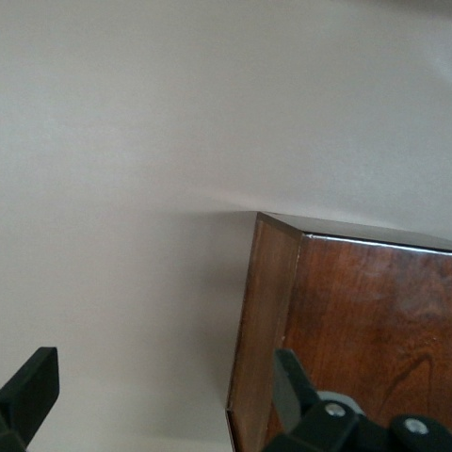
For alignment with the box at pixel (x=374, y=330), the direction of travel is right.
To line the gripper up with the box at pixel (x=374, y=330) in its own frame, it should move 20.6 cm right and 6.2 cm down.
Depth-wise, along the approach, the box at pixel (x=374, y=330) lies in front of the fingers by 21.4 cm.
